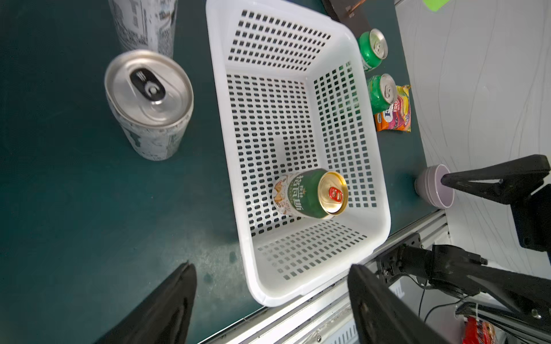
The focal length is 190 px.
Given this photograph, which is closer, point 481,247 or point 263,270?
point 263,270

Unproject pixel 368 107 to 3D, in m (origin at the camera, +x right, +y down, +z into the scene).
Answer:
(0.160, -0.095, 0.325)

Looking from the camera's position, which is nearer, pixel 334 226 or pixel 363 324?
pixel 363 324

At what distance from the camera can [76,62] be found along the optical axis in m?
0.228

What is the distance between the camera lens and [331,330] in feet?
1.185

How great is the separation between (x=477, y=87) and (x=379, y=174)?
1.732ft

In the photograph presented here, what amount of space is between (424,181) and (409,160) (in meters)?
0.070

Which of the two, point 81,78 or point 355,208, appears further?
point 355,208

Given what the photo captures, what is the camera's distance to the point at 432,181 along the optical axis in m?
0.524

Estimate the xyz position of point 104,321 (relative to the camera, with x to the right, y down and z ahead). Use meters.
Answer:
(-0.188, 0.161, 0.214)

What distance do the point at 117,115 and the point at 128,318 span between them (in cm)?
12.7

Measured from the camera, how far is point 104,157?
0.757ft

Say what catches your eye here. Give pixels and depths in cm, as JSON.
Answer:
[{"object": "green can", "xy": [373, 49], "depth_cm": 33.9}, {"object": "lilac bowl", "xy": [435, 190], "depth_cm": 51.8}]

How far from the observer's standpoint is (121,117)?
0.135 meters

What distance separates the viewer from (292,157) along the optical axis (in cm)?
36.2

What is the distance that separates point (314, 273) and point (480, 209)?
685 millimetres

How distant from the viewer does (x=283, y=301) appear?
20.8cm

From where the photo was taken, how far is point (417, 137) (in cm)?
62.2
